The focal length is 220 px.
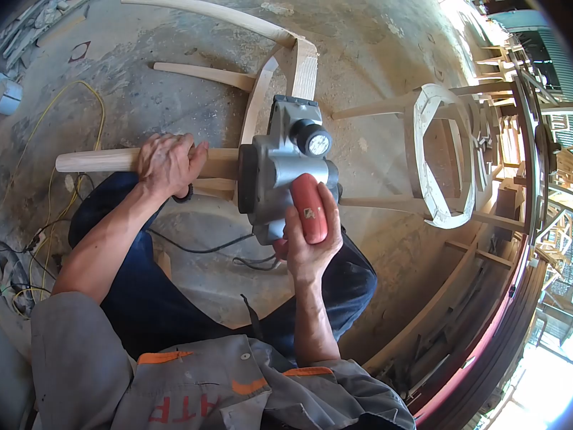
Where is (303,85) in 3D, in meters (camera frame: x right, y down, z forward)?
(0.033, -0.234, 0.349)

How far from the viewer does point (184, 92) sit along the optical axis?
681 millimetres

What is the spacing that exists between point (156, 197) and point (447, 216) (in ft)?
2.730

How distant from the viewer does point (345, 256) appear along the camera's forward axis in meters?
0.585

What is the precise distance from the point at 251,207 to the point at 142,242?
0.676ft

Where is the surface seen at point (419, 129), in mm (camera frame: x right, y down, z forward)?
(382, -247, 513)

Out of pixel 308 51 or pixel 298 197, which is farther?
pixel 308 51

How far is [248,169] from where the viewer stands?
0.337 m

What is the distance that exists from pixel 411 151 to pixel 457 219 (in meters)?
0.387

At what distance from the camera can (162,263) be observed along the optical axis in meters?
0.692

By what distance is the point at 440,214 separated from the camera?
1.990 feet

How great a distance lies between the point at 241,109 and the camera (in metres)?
0.776

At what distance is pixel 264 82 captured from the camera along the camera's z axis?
65.9cm

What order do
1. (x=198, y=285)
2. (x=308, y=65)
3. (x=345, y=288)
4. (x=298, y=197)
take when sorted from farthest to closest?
(x=198, y=285)
(x=345, y=288)
(x=308, y=65)
(x=298, y=197)

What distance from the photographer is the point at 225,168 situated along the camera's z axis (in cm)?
38.0

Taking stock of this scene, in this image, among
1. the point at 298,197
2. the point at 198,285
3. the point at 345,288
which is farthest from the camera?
the point at 198,285

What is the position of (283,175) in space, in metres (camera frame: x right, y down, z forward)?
(-0.004, -0.054, 0.298)

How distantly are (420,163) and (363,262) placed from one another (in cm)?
32.8

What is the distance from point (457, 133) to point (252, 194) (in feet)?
3.828

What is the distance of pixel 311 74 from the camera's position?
13.81 inches

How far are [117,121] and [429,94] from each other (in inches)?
43.41

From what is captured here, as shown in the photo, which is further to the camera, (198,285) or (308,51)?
(198,285)

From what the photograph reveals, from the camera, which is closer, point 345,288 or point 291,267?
point 291,267
